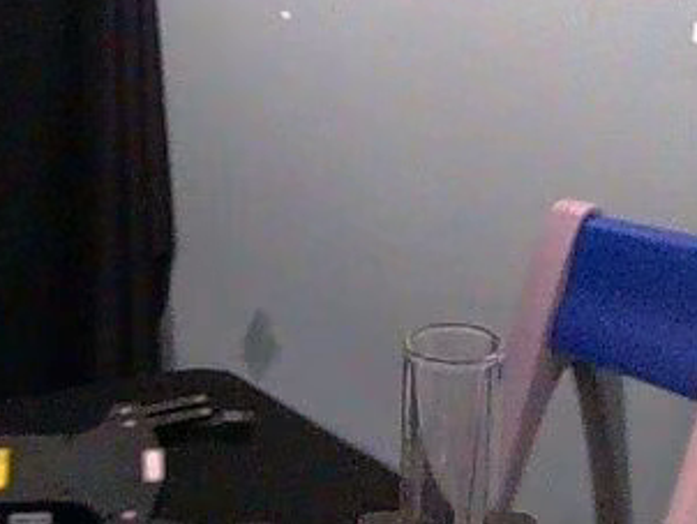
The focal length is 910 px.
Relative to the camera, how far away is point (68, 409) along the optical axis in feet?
2.873

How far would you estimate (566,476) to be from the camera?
61.2cm

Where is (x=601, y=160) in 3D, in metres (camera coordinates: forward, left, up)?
(0.560, -0.158, 0.064)

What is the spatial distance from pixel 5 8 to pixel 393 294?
0.531 meters

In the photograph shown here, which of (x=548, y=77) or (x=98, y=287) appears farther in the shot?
(x=98, y=287)

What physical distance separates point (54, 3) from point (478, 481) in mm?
965

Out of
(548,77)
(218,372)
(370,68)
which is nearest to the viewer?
(548,77)

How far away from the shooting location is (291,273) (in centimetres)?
88.0

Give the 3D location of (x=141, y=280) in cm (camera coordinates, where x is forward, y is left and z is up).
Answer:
(107.0, 23.8, -2.1)

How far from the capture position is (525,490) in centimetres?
64.5

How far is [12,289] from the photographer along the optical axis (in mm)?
1016

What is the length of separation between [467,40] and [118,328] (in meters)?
0.595

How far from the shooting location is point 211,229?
3.296ft

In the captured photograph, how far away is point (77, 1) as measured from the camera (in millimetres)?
1005

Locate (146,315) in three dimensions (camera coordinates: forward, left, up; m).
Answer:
(1.088, 0.236, -0.062)

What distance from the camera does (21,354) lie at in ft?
3.404

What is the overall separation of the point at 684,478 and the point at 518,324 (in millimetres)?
128

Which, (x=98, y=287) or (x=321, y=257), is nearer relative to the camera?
(x=321, y=257)

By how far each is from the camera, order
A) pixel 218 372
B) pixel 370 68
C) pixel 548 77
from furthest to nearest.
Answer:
1. pixel 218 372
2. pixel 370 68
3. pixel 548 77

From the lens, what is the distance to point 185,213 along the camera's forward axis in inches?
41.25

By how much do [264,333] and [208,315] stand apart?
12.2 centimetres

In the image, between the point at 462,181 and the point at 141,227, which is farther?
the point at 141,227

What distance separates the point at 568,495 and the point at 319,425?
0.308 m
